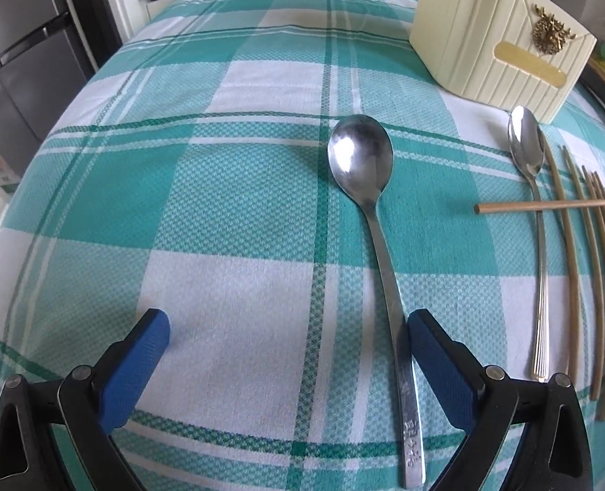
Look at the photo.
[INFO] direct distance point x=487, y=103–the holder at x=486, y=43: 0.063 m
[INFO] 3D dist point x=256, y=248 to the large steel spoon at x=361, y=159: 0.070 m
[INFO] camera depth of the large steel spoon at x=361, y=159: 0.139 m
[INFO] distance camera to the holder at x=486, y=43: 0.140 m
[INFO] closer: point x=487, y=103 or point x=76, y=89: point x=487, y=103
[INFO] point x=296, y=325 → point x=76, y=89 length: 0.892 m
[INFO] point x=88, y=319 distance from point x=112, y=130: 0.140 m
